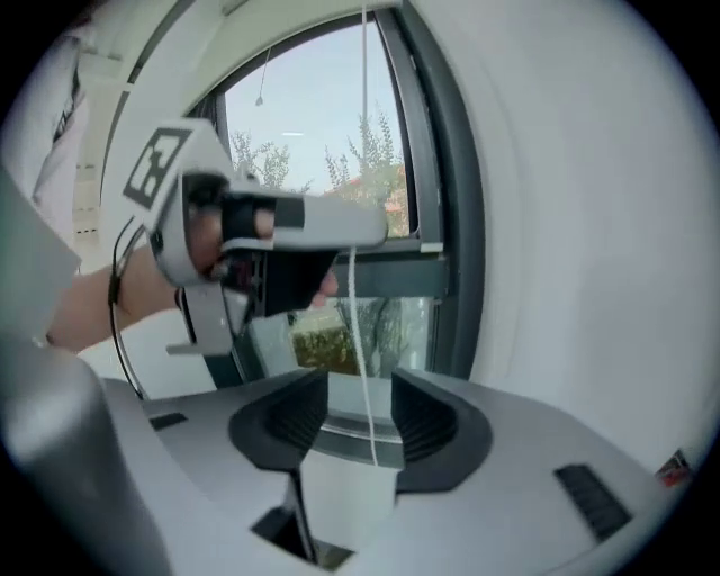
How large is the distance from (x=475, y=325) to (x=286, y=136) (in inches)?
27.30

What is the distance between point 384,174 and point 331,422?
887mm

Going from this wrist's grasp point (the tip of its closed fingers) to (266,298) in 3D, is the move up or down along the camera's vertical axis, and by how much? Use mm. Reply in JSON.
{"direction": "up", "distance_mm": 42}

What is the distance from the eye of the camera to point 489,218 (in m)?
0.17

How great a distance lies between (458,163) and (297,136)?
1.654ft

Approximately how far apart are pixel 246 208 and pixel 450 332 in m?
0.29

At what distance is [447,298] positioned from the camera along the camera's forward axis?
263 mm

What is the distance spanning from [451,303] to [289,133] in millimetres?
647

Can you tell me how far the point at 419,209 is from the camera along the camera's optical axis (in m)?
0.23

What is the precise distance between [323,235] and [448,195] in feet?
0.69

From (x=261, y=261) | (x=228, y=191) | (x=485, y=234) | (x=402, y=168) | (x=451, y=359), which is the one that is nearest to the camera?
(x=228, y=191)

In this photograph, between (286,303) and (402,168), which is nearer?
(286,303)

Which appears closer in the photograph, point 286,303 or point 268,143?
point 286,303

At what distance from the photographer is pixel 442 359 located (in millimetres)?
282

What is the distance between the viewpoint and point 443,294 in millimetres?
259

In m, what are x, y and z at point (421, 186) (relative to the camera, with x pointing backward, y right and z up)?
(-0.219, 0.090, 0.145)

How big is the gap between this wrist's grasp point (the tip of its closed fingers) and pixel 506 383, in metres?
0.17

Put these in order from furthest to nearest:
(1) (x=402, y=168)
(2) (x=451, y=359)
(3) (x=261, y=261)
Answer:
1. (1) (x=402, y=168)
2. (2) (x=451, y=359)
3. (3) (x=261, y=261)

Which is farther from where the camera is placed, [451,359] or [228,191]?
[451,359]

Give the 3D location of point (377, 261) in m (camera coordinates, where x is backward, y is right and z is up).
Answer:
(-0.276, 0.029, 0.039)

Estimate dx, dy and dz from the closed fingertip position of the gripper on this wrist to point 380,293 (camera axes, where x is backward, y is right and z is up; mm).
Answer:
(-179, 43, 40)

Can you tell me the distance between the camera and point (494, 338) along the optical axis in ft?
0.54

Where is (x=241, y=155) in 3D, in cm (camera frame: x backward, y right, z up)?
(-46.7, -44.4, 48.8)

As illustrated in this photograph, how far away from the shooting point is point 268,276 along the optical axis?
133mm

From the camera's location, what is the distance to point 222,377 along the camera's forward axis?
519mm

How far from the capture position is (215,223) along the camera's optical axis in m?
0.07

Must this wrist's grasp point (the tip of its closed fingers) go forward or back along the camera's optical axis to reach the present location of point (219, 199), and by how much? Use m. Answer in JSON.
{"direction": "back", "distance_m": 0.035}
